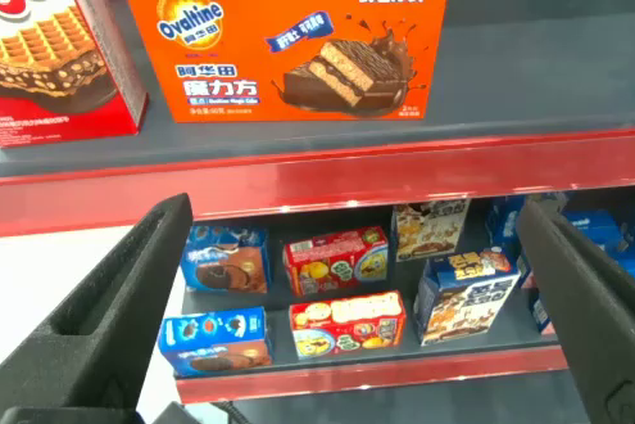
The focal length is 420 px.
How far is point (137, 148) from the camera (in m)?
0.278
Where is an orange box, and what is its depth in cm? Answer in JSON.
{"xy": [264, 59], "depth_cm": 25.0}
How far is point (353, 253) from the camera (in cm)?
58.4
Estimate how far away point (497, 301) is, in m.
0.538
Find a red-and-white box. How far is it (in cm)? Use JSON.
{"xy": [31, 59], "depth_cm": 23.5}
